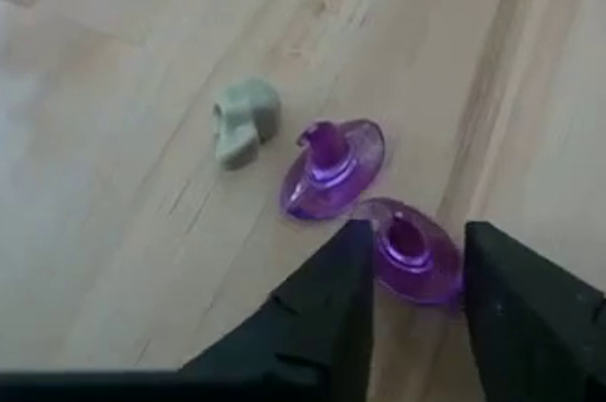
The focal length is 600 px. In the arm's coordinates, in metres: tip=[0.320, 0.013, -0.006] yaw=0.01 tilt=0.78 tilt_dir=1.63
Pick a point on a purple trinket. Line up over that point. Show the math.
Purple trinket: at (414, 251)
Going straight down, the gripper lands at: (420, 248)
Offset right in the image ~ -0.001 m
Offset up in the image ~ -0.001 m
Image right, in the arm's axes = (cos(yaw), sin(yaw)) = (cos(0.01), sin(0.01)) = (1.000, 0.010)
Image up, in the arm's axes = (-sin(yaw), cos(yaw)) = (-0.010, 1.000)
Move = offset right * image right + offset up * image up = -0.001 * (1.000, 0.010) + (-0.001) * (-0.010, 1.000) = (-0.001, -0.001) m
Target = tip + move = (0.320, 0.013) + (-0.001, -0.001) = (0.319, 0.012) m
Distance to move = sqrt((-0.001)**2 + (-0.001)**2) = 0.001 m
Lined up before the move (within 0.02 m)? 0.001 < 0.02, so yes
